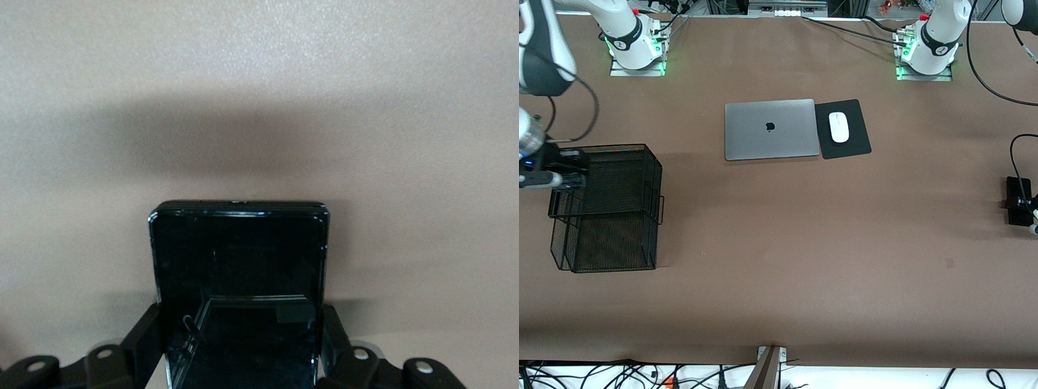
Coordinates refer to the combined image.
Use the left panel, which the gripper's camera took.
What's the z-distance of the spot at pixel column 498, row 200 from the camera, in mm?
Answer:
130 millimeters.
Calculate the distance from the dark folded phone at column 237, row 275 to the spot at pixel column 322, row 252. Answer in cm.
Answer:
3.6 centimeters.
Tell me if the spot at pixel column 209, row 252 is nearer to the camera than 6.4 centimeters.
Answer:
Nope.
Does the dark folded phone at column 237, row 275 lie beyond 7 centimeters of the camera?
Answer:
Yep.
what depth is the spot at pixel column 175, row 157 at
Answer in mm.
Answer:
125 millimeters.
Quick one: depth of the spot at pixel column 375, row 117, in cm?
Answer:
12.0 centimeters.
